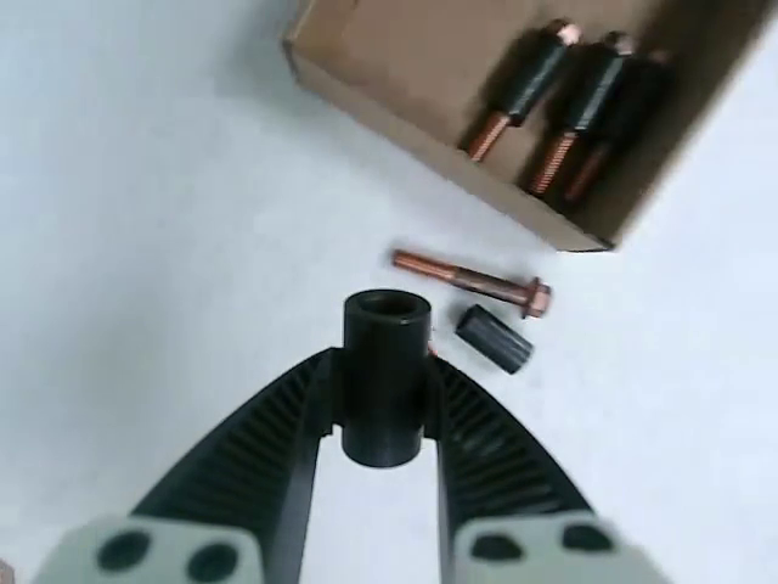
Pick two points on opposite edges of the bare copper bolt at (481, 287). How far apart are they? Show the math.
True span ~ 6.5 cm
Endpoints: (410, 272), (550, 302)
Apparent span = sqrt((550 - 410)**2 + (302 - 272)**2) = 143 px
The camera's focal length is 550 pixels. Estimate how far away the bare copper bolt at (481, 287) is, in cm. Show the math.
Depth = focal length * true span / apparent span = 550 * 6.5 / 143 = 25.0 cm
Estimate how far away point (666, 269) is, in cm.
26.6
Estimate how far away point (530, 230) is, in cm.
26.0
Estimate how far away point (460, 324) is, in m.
0.254
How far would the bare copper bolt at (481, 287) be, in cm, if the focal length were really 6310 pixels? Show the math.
Depth = focal length * true span / apparent span = 6310 * 6.5 / 143 = 286.8 cm
